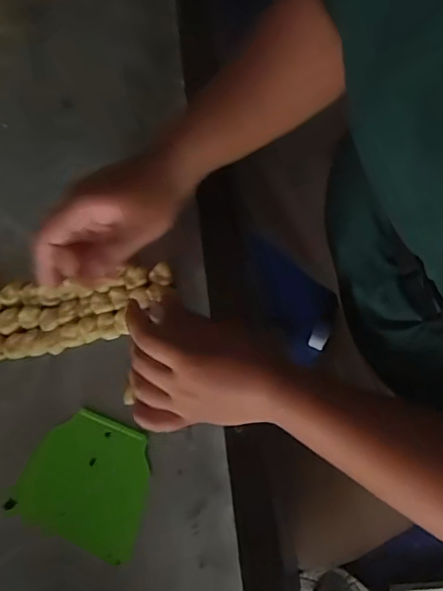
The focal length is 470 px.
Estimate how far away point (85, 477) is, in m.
0.411
